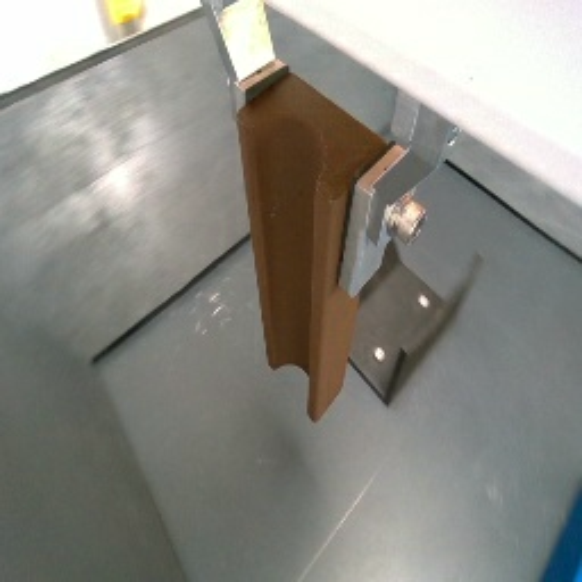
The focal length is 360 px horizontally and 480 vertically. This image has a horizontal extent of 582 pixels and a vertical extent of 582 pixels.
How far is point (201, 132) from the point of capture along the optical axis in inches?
16.55

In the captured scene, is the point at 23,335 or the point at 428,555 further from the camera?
the point at 23,335

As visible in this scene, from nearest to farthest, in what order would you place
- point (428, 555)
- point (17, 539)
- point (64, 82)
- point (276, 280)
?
point (276, 280) → point (17, 539) → point (428, 555) → point (64, 82)

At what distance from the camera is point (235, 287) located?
419 mm

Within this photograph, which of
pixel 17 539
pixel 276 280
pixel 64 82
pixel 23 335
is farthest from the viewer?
pixel 64 82

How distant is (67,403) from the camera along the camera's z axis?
0.31m

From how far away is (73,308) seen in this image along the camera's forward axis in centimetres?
35.8

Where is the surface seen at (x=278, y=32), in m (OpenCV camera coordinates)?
(-0.008, -0.261, 0.472)

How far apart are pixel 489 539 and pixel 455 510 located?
0.03m

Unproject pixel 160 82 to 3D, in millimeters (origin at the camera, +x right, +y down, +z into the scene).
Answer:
(-141, -179, 401)

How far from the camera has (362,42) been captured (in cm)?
8.2

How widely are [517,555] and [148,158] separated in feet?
1.47

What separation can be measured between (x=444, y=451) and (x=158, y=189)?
35.5cm

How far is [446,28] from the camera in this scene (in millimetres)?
71

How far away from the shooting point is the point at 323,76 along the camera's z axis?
504 mm

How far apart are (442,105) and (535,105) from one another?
0.02 metres

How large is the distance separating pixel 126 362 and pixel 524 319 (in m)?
0.43

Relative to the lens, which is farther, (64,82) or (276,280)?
(64,82)

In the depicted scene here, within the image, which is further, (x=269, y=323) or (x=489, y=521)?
(x=489, y=521)

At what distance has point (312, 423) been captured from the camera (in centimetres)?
33.9

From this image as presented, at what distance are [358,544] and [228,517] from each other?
0.358 feet

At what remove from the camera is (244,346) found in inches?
14.97

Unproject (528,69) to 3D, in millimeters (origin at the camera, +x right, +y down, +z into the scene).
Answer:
(43, -30, 62)
